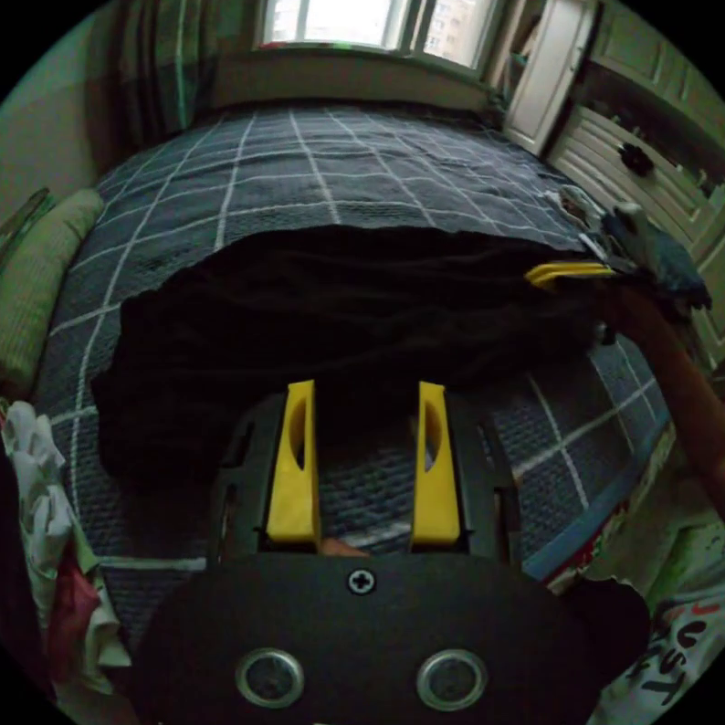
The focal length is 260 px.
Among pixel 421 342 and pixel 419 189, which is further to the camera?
pixel 419 189

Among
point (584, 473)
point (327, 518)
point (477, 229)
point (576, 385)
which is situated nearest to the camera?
point (327, 518)

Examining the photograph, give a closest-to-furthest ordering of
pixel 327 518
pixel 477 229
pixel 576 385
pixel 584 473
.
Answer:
pixel 327 518
pixel 584 473
pixel 576 385
pixel 477 229

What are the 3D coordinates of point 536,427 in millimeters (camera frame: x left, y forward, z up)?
(-244, 305, -87)

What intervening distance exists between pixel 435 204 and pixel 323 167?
0.328 m

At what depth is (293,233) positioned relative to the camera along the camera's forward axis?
1.220 ft

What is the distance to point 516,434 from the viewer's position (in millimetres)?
296

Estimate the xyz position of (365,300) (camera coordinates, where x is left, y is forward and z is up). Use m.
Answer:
(-0.004, 0.335, 0.081)

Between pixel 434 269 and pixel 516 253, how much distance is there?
0.241 metres

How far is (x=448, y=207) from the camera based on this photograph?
0.599 meters

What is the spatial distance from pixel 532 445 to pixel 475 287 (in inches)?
10.34

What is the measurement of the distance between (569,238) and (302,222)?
943 mm

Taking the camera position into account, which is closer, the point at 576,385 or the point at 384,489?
the point at 384,489

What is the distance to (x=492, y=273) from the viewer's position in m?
0.433

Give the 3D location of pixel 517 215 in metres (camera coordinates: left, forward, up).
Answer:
(-0.509, 0.697, 0.498)

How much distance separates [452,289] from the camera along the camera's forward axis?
1.268 feet

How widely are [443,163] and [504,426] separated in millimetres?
1050

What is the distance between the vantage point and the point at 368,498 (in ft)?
0.772

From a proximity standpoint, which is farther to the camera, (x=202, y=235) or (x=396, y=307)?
(x=202, y=235)

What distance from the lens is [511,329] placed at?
35.7 centimetres

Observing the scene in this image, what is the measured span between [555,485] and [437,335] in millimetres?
265

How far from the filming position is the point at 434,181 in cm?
69.1

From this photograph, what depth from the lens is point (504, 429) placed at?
296 mm
